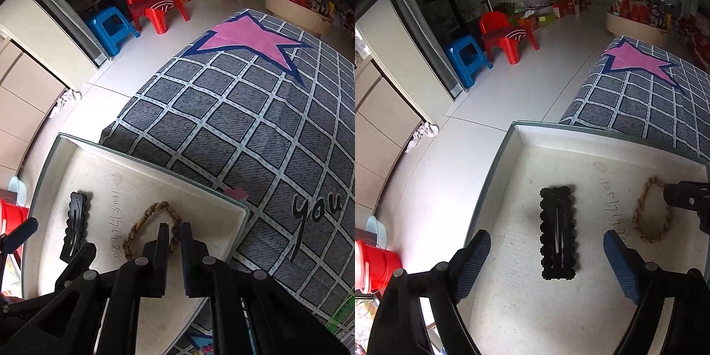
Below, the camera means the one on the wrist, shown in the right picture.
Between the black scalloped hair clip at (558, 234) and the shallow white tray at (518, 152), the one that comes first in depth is the black scalloped hair clip.
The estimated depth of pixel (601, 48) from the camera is 121.7 centimeters.
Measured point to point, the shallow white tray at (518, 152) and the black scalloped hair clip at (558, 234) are 9.3 centimeters apart.
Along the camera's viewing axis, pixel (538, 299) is 12.0 centimeters out.
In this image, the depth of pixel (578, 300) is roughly 11.2 centimeters.
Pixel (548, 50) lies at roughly 131.7 centimeters from the camera.
